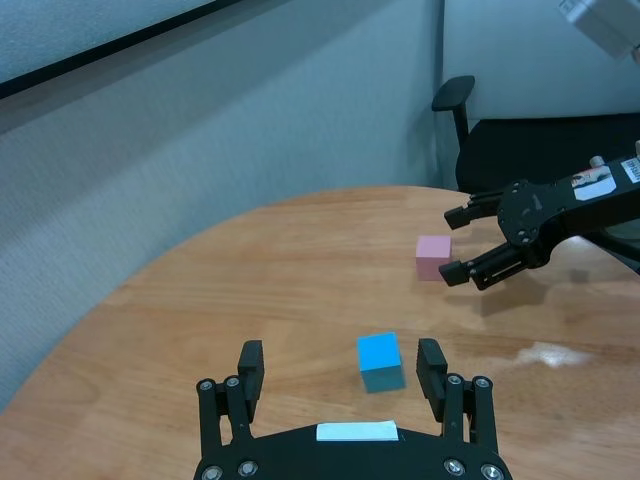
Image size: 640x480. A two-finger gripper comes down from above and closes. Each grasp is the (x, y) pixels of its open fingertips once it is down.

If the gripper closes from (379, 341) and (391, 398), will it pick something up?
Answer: Yes

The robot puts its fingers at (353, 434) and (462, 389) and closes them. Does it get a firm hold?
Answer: No

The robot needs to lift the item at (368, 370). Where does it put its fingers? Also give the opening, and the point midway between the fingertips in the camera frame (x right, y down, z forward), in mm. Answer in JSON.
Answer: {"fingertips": [[349, 373], [416, 363]], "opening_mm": 52, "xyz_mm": [52, 97, 304]}

